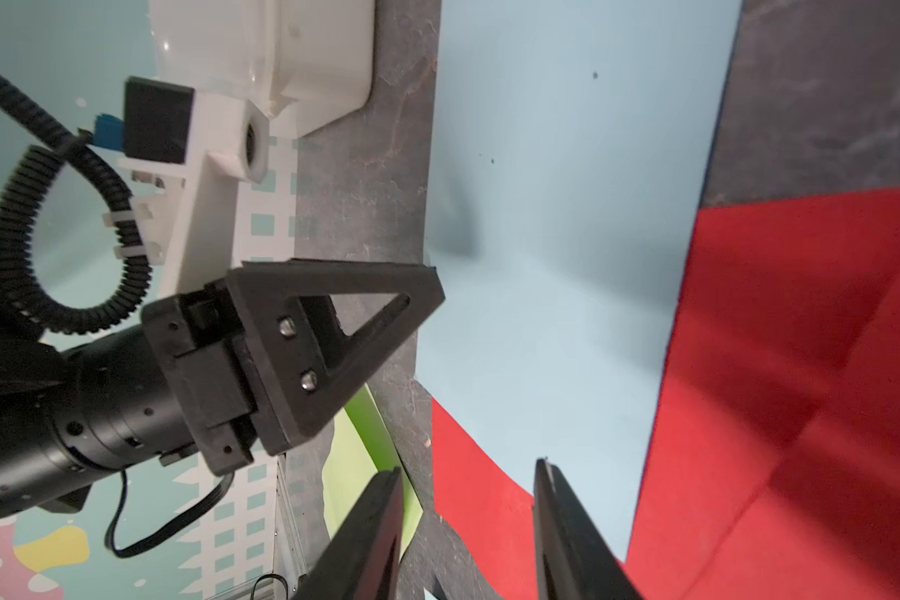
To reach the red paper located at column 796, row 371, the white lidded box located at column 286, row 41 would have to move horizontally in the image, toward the right.
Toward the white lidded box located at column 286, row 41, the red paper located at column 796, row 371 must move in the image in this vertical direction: up.
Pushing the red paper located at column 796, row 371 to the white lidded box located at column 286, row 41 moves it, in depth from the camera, farther
